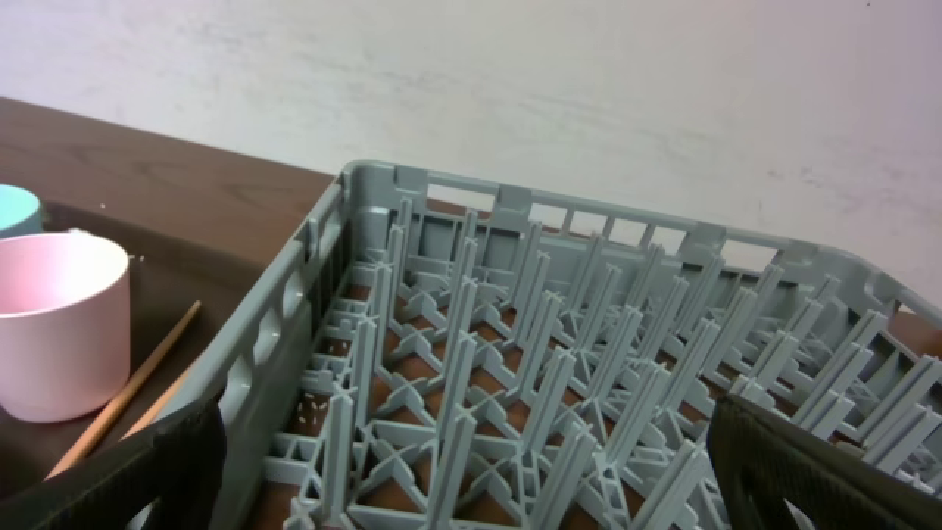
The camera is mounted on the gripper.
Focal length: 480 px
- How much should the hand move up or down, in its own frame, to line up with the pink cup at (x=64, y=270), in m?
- Down 0.043 meters
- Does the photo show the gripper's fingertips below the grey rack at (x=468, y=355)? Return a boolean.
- True
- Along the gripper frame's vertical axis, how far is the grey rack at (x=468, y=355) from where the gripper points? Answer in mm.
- Down 77 millimeters
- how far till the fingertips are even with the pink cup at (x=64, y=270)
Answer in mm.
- 167 millimeters
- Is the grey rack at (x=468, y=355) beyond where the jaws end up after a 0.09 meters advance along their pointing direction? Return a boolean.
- True
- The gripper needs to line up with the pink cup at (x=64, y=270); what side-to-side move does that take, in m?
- Left 0.228 meters
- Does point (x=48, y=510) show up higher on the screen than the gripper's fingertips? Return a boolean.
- False
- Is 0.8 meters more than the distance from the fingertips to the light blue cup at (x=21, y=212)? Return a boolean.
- True
